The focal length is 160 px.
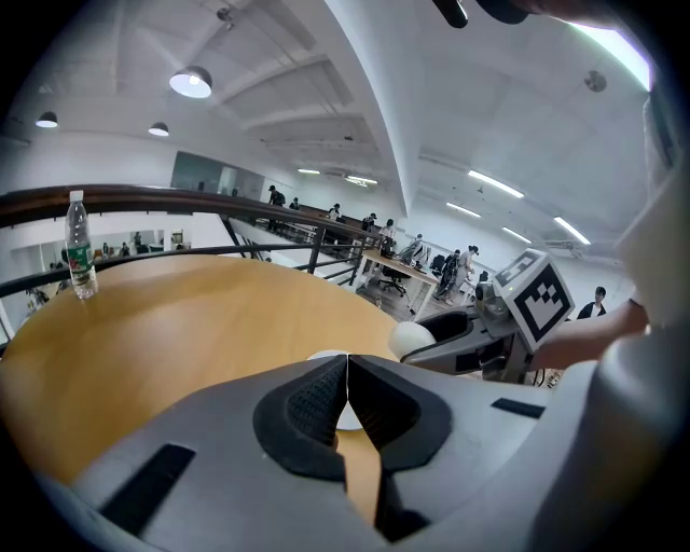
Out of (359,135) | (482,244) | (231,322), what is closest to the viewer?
(231,322)

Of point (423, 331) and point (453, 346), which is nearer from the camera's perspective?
point (453, 346)

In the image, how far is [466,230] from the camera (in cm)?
498.8

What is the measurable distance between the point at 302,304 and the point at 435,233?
603.3 cm

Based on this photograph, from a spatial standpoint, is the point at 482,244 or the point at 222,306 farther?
the point at 482,244

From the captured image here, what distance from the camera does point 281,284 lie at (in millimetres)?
522

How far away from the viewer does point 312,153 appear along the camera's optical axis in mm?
5114

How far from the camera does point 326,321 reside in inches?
16.22

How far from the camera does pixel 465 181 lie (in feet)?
12.154

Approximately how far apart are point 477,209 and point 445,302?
151.23 inches

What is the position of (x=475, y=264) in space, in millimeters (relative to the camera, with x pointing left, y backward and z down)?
(-4713, -5008, -389)

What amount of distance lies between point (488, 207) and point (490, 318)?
6833 mm

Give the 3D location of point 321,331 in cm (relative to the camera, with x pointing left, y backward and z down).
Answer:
(5.8, -37.2, 13.4)

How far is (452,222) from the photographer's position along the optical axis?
200.25 inches

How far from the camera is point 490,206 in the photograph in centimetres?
423.8

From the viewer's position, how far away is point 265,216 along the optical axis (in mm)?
747

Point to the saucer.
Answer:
[325,355]

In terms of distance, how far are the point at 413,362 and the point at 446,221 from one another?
642.4cm
